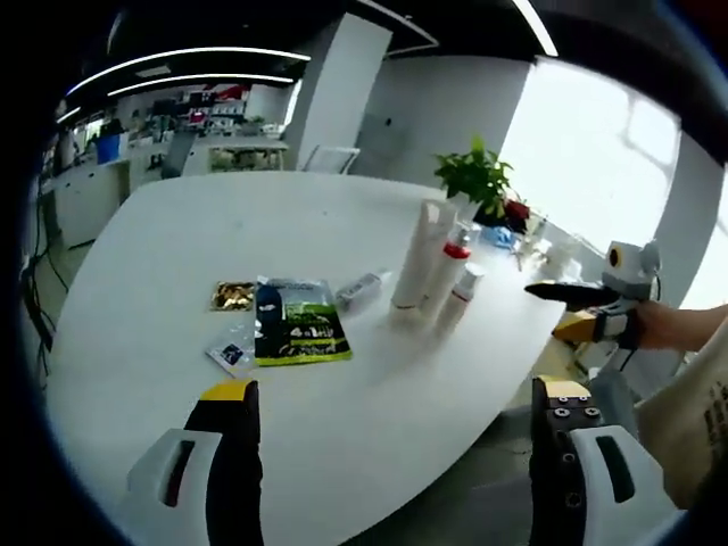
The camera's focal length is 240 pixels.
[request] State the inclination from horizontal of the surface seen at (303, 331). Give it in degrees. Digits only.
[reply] 1
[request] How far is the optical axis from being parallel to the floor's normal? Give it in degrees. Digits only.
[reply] 58
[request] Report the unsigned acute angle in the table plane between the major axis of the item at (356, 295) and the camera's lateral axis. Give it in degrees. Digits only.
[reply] 56
